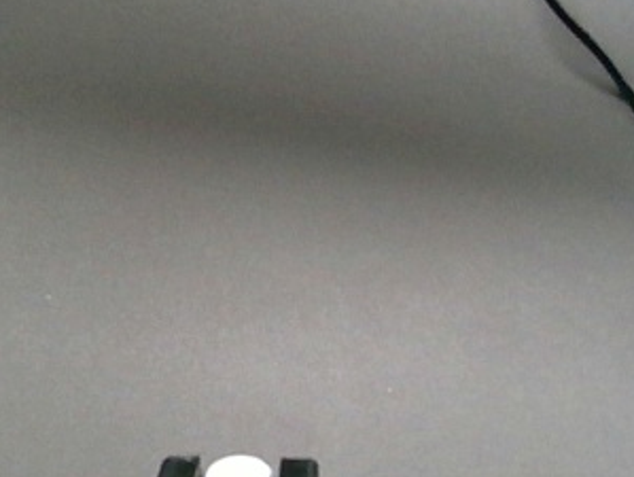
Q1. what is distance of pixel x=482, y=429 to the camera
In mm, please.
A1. 358

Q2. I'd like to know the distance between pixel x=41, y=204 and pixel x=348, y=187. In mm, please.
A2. 133

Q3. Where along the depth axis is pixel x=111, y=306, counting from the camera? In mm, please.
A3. 334

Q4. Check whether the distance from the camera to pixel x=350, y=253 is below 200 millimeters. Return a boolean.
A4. false

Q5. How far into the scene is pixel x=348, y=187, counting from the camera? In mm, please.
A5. 370

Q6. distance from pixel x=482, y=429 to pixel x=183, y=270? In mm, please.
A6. 145

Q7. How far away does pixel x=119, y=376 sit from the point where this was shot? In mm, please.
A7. 328

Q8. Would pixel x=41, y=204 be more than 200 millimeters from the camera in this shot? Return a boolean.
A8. true

